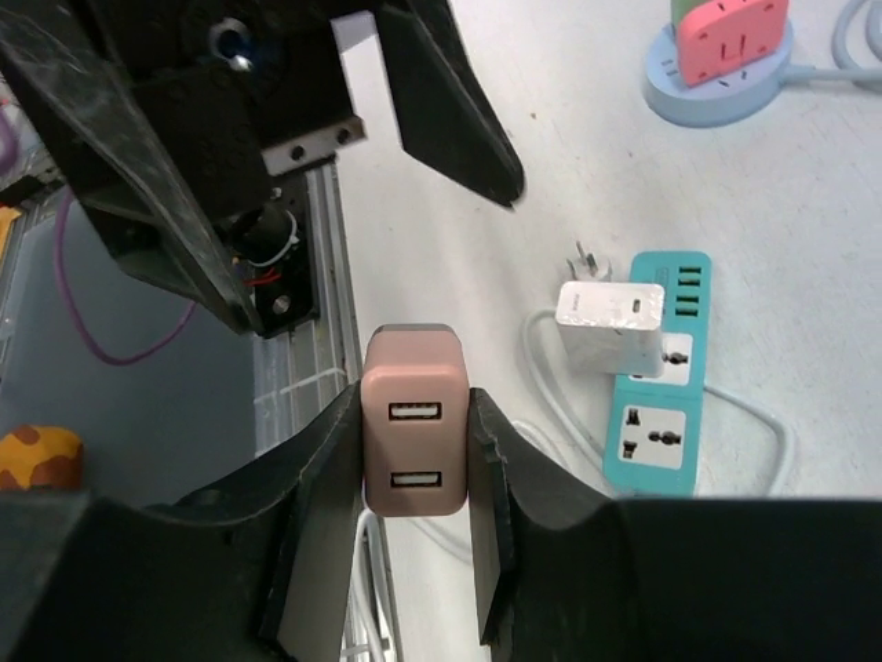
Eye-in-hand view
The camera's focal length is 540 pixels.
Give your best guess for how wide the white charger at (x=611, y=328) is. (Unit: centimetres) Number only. 5.4
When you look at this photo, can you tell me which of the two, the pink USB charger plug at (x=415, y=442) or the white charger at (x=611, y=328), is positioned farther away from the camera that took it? white charger
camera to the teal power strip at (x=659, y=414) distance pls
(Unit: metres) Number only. 0.306
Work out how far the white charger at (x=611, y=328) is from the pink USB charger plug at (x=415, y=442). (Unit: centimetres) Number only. 18.3
